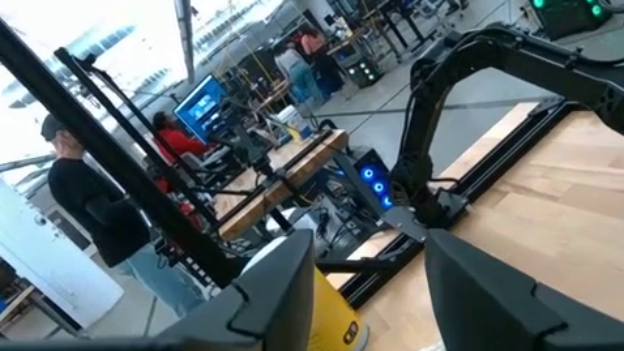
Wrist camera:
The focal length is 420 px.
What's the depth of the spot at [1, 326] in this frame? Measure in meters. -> 4.890 m
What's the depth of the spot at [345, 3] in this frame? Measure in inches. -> 223.3 in
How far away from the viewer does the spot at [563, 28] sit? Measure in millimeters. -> 3414 mm
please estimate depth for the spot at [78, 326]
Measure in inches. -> 210.1 in
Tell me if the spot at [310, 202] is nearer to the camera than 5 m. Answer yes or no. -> yes
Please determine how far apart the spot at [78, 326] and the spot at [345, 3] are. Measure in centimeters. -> 535.9 cm
